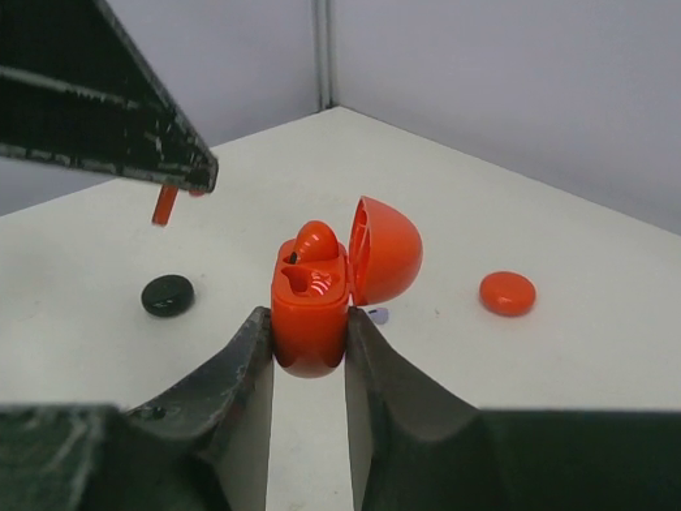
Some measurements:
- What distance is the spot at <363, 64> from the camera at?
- Around 34.0 inches
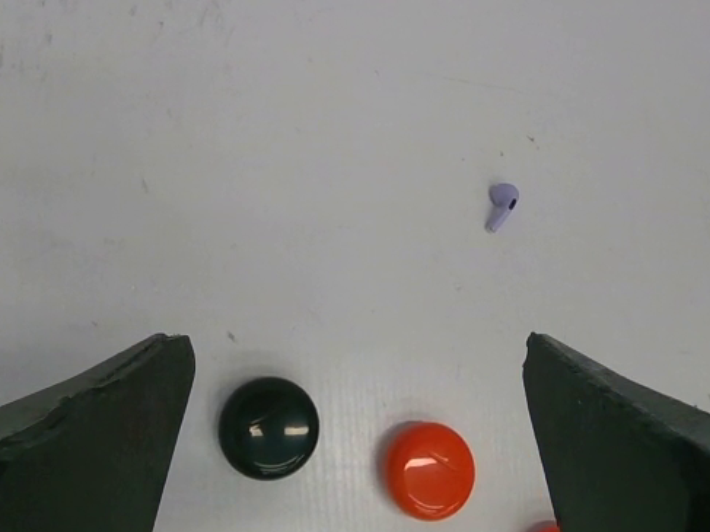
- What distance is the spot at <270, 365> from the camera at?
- Around 11.6 inches
